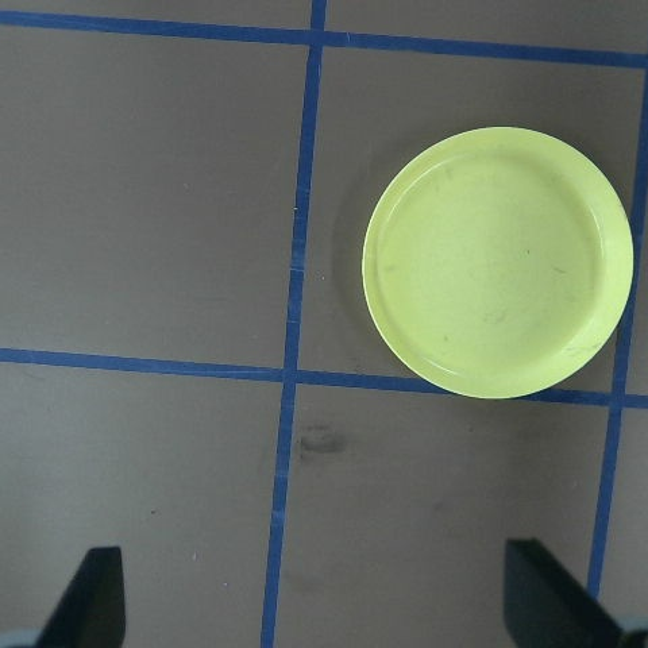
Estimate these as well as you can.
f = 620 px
The yellow plate width? In m, please. Digits only.
Answer:
0.187
